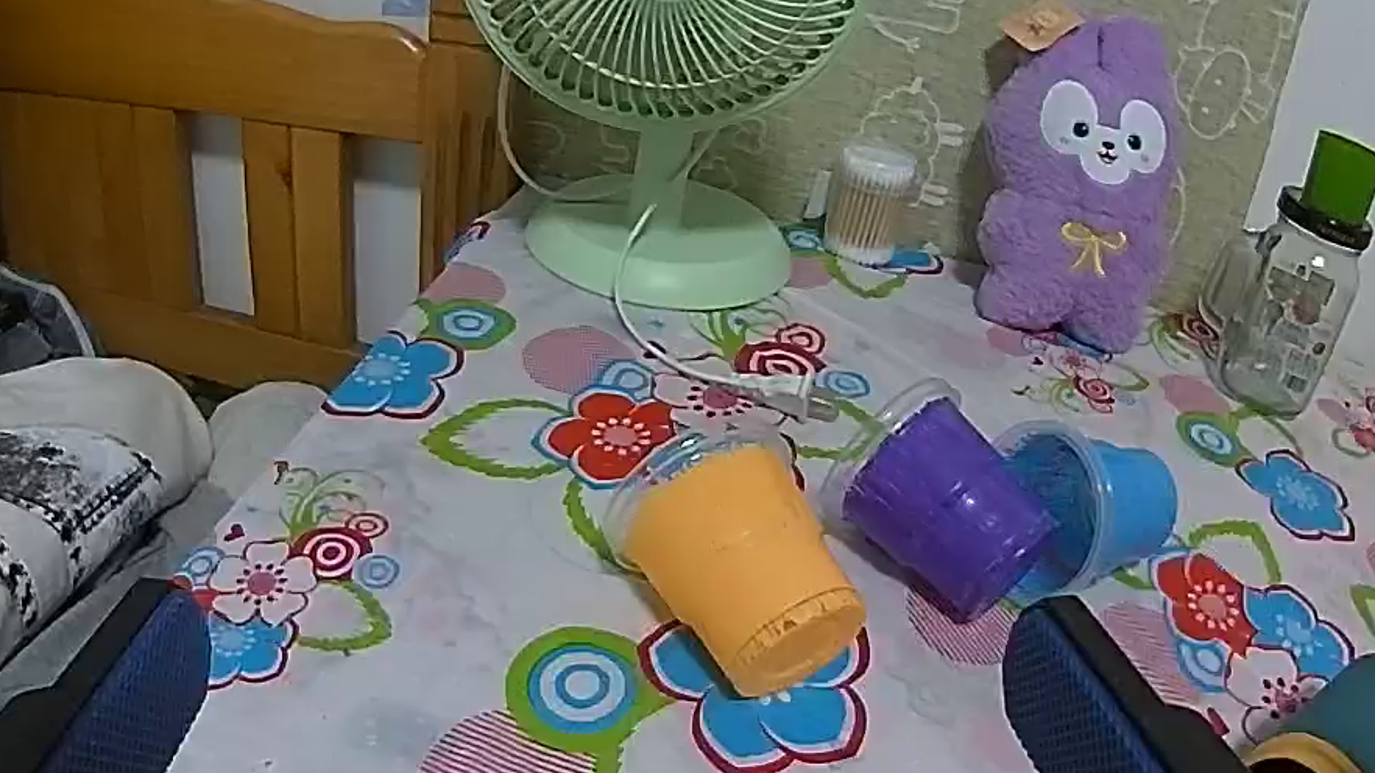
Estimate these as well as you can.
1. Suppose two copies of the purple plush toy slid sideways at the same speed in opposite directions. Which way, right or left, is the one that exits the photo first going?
Right
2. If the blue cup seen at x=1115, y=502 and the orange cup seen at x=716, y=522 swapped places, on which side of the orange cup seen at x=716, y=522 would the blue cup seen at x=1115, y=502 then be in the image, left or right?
Left
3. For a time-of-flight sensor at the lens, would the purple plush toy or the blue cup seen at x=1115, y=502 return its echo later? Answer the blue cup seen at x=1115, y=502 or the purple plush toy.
The purple plush toy
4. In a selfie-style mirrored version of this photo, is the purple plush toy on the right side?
No
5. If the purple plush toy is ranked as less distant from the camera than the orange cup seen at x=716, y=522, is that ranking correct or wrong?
Wrong
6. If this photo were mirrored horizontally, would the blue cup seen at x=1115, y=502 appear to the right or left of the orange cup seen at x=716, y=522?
Left
